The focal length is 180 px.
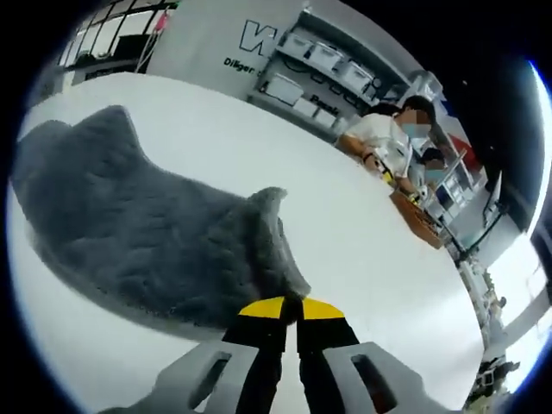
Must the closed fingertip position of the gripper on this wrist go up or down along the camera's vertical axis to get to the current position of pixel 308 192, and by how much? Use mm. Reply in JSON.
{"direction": "up", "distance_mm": 97}

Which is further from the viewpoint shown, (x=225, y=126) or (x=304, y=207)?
(x=225, y=126)

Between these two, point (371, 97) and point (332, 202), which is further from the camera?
point (371, 97)

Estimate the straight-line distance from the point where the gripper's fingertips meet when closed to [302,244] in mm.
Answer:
108

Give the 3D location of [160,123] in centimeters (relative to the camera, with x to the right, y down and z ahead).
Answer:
(-25.0, -18.2, 26.7)

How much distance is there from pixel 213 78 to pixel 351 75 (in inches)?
67.48

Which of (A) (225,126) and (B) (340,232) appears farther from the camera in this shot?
(A) (225,126)

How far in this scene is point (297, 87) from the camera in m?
1.690

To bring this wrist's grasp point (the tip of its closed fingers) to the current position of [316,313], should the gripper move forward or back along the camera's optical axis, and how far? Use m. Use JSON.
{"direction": "back", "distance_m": 0.041}

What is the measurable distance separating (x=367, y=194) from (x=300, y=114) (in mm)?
1650

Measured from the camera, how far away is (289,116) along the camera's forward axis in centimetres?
210.8

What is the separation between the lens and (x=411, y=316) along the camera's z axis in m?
0.235

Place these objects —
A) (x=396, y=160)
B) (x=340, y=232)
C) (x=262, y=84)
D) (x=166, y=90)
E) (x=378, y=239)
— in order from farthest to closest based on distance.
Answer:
(x=262, y=84) > (x=396, y=160) > (x=166, y=90) > (x=378, y=239) > (x=340, y=232)

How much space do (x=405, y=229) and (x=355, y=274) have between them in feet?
1.490

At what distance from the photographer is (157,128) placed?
25.3 cm

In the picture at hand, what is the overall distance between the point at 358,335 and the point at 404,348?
4.38 inches

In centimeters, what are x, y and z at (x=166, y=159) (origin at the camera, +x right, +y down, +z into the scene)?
(-17.1, -8.0, 21.4)

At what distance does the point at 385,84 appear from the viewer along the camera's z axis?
184.2 centimetres

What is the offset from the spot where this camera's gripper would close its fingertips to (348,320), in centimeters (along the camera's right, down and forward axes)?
(6.1, 6.8, 5.0)

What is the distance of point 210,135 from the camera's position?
1.057 ft

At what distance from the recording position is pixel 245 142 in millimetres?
373

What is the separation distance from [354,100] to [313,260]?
8.729ft

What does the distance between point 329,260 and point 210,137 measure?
310mm

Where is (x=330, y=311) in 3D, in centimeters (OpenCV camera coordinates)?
(2.5, 5.3, 8.8)

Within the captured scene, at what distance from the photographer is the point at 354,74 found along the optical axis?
1.376 m

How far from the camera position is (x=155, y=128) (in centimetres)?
24.9

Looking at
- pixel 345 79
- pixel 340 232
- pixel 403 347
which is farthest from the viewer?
pixel 345 79
